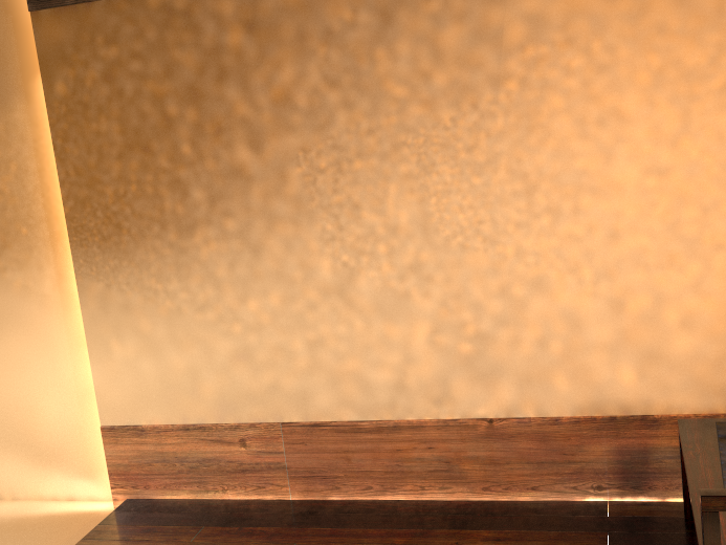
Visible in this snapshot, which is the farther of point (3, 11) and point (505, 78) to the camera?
point (3, 11)

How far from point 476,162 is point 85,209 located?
5.15 feet

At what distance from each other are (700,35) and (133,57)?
2023mm

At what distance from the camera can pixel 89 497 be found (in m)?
4.04

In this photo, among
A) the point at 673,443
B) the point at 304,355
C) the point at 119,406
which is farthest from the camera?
the point at 119,406

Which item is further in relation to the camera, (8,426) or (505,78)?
(8,426)

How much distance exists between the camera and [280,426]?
3646 mm

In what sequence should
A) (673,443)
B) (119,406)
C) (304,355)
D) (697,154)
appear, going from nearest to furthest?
(697,154)
(673,443)
(304,355)
(119,406)

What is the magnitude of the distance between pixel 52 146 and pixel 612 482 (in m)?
2.48

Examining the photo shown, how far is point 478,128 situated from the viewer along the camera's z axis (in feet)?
10.5

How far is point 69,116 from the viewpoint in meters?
3.61

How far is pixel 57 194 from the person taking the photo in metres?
3.77

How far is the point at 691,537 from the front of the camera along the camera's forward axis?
3.04 metres

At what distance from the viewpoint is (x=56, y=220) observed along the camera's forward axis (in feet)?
12.5

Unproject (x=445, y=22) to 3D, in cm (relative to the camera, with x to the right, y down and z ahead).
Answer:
(28, -86, 316)

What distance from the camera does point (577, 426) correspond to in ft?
10.9

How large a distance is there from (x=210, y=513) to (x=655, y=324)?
1.83 m

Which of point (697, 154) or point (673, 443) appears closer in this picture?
point (697, 154)

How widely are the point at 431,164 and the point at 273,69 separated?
0.67 meters

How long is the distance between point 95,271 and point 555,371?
72.5 inches

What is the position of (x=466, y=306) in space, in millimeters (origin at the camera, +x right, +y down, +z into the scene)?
(374, 123, 3360)

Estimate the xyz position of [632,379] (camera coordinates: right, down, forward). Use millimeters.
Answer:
(941, 375, 3260)

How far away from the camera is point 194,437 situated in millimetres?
3757
